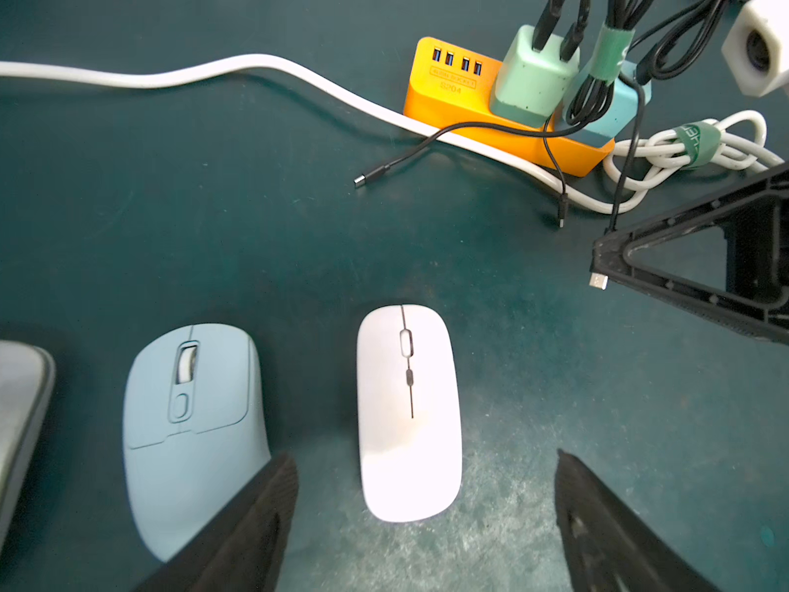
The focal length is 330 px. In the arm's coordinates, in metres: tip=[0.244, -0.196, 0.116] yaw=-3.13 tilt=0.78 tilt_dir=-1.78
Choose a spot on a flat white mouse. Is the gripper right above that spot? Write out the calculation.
Flat white mouse: at (409, 410)
Going straight down, the gripper lands at: (391, 438)
Error right in the image ≈ 0.010 m
Error up in the image ≈ 0.013 m
Image right, in the arm's axes = (cos(yaw), sin(yaw)) = (cos(-3.13), sin(-3.13)) = (-1.000, -0.012)
Image up, in the arm's axes = (-sin(yaw), cos(yaw)) = (0.012, -1.000)
Move = error right × image right + error up × image up = 0.010 × (-1.000, -0.012) + 0.013 × (0.012, -1.000) = (-0.010, -0.013) m
Goal = tip + move = (0.244, -0.196) + (-0.010, -0.013) = (0.234, -0.209) m
Distance to move = √((-0.010)² + (-0.013)²) = 0.016 m
Lined up (within 0.02 m)? 0.016 < 0.02, so yes
